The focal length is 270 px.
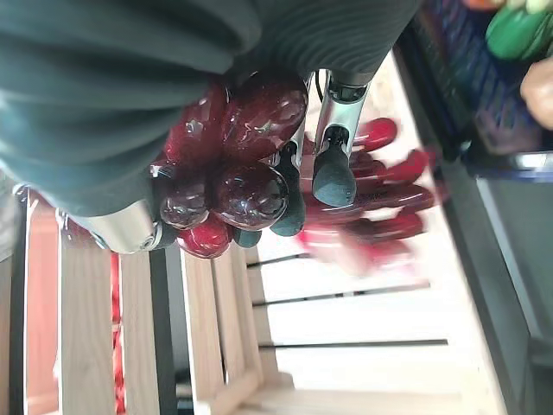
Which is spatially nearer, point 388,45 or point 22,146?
point 22,146

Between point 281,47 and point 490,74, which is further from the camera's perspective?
point 490,74

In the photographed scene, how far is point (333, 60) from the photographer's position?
78mm

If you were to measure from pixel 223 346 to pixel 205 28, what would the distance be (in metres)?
0.470

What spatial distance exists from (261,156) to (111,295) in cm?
39.1

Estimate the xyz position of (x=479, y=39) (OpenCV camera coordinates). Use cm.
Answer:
(31.3, -26.6, 39.5)

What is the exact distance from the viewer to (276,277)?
49.7 cm

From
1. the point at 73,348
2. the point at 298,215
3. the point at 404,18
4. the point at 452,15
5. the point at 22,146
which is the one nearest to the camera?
the point at 22,146

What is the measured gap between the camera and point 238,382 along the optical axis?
1.443 ft

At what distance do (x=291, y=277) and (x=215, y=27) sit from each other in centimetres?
45.6

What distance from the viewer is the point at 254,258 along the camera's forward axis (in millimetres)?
523

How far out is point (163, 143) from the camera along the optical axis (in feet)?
0.201

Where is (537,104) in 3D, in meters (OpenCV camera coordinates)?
(0.352, -0.153, 0.349)

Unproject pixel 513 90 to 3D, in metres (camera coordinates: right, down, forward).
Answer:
(0.336, -0.179, 0.368)

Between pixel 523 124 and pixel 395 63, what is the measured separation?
0.643 feet

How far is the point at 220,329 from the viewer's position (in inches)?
17.91

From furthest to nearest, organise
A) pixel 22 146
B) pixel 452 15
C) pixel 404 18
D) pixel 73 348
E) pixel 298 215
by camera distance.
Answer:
pixel 452 15, pixel 73 348, pixel 298 215, pixel 404 18, pixel 22 146

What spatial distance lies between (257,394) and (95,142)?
1.588 ft

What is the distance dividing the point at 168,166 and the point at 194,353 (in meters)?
0.382

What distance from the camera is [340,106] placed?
0.116 meters

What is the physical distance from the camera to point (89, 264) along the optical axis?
14.90 inches

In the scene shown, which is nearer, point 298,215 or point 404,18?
point 404,18

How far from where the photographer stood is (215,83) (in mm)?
75
